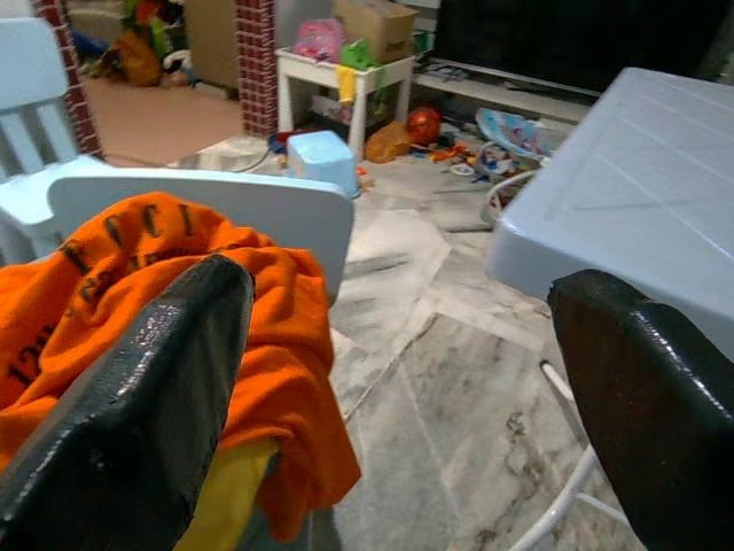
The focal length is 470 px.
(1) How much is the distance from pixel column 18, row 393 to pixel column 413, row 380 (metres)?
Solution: 0.963
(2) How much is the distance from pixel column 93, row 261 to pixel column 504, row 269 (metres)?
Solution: 0.287
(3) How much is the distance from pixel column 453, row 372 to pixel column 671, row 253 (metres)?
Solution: 0.931
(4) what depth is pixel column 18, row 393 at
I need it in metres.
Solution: 0.293
